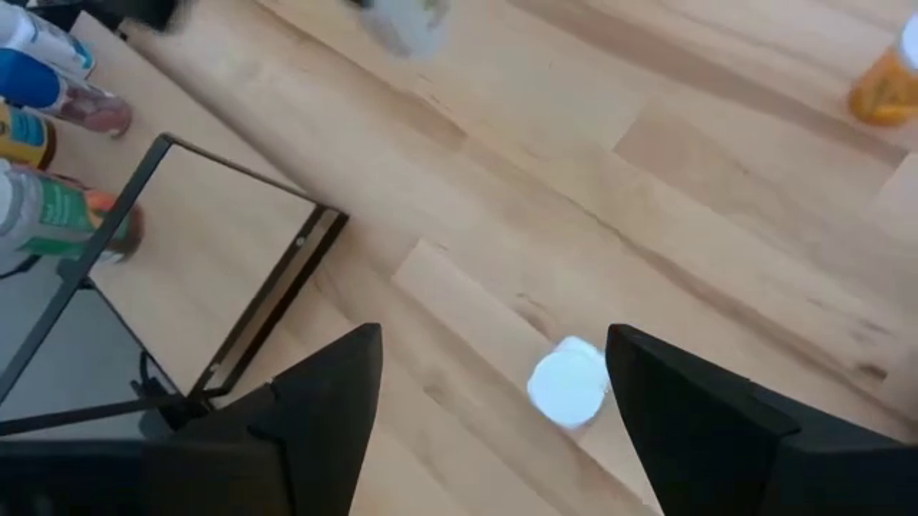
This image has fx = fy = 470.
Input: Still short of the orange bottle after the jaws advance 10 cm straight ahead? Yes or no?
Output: Yes
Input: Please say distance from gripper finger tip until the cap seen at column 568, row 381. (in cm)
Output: 16.0
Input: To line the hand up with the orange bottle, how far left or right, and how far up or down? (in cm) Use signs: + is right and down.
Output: [24.3, -5.4]
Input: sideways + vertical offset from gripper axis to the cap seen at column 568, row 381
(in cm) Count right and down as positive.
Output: [5.1, 9.4]
